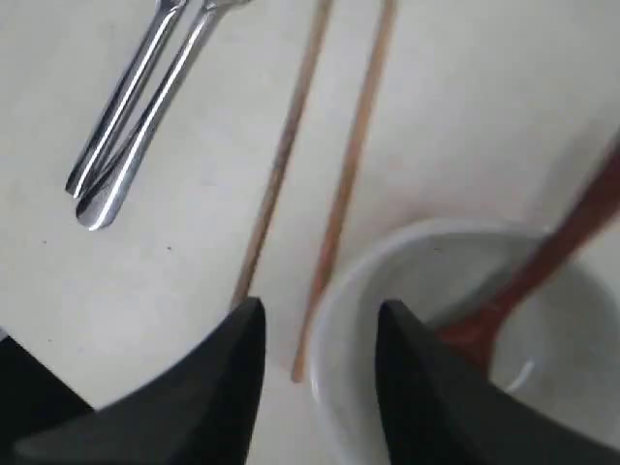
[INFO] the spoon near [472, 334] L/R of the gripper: right
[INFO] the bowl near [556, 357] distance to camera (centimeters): 21.7
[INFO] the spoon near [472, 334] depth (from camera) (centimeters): 19.6
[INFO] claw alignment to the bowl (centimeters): 11.0 right / 6.3 down
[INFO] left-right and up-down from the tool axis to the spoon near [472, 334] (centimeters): 6.6 right / 4.1 down
